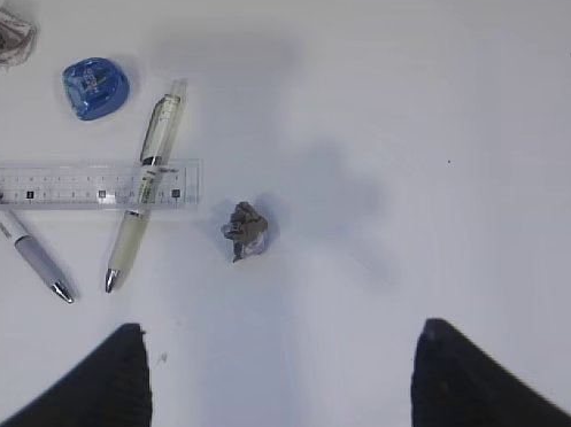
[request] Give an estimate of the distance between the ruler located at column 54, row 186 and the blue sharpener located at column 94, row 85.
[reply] 74 mm
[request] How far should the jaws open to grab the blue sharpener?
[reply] 41 mm
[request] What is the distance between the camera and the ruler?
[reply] 385 mm
